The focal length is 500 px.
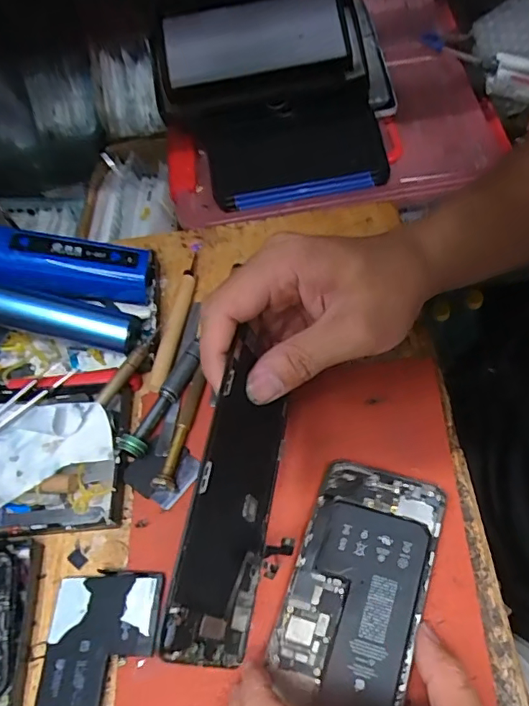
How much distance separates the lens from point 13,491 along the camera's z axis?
0.327 metres

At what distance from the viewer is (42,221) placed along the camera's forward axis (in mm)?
625

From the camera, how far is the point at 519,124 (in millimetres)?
613

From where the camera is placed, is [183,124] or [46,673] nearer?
[46,673]

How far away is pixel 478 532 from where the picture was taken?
27.2 centimetres

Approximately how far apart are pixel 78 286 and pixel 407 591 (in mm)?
305

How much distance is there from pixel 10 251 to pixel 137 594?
0.242 metres

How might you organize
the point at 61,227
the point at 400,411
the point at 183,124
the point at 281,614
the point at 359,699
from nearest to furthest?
the point at 359,699, the point at 281,614, the point at 400,411, the point at 183,124, the point at 61,227

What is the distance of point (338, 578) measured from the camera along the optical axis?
26.5 cm

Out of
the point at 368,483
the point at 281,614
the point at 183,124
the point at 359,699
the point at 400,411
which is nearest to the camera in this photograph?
the point at 359,699

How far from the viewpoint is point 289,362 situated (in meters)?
0.253

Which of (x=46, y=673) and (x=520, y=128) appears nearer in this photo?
(x=46, y=673)

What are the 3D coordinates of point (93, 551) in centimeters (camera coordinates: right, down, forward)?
(-10.3, 12.6, 31.4)

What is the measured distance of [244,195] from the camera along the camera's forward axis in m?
0.485

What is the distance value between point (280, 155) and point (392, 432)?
33.8 cm

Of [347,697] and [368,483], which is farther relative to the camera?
[368,483]

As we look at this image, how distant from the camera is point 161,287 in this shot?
41.9cm

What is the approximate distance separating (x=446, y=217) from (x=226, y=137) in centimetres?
31.2

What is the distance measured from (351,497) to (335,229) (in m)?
0.227

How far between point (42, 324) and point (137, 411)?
0.083 meters

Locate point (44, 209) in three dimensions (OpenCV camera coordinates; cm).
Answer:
(-23.5, -15.0, 63.5)

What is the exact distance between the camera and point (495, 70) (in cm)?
54.4

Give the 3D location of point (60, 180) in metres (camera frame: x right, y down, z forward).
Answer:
(-0.237, -0.199, 0.697)
